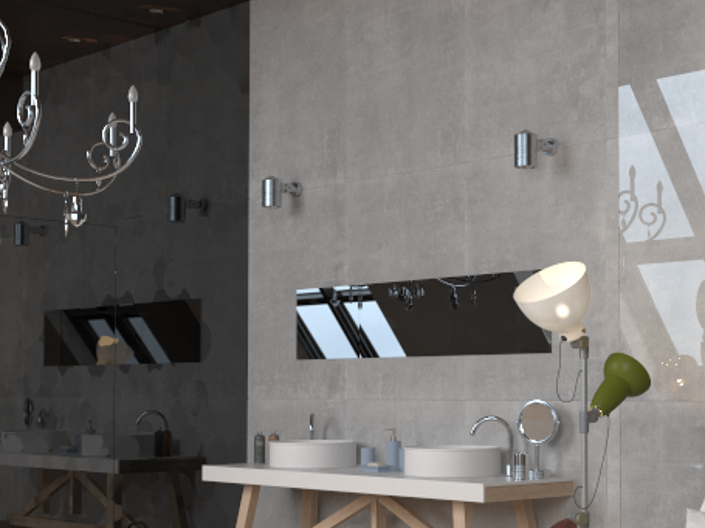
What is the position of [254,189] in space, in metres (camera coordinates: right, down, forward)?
(-0.54, -0.41, 7.84)

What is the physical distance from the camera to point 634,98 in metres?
5.00

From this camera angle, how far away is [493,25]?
21.2 ft

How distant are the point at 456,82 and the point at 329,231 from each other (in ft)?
3.77

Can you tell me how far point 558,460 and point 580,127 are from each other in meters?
1.47

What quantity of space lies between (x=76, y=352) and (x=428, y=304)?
6.02ft

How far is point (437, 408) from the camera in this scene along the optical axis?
6592mm

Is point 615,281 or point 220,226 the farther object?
point 220,226

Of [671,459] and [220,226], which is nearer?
[671,459]

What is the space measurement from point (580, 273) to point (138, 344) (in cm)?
336

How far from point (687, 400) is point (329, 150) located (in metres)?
3.12

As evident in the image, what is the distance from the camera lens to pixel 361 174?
7137mm

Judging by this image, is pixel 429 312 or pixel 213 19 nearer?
pixel 429 312

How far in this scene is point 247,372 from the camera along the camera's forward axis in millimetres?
7790

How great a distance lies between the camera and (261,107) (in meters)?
7.84

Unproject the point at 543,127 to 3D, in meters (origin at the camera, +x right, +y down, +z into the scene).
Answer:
(0.86, -0.61, 6.19)

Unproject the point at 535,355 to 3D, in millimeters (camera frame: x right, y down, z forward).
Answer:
(822, 411, 6127)

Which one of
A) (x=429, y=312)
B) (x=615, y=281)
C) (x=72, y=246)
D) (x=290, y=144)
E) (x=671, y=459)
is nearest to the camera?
(x=671, y=459)

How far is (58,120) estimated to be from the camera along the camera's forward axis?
716 cm

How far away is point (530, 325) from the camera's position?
6.15m

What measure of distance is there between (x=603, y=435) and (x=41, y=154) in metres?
3.19

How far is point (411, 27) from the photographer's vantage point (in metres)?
6.91

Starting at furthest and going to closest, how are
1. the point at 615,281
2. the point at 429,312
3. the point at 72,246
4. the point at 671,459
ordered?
the point at 72,246, the point at 429,312, the point at 615,281, the point at 671,459
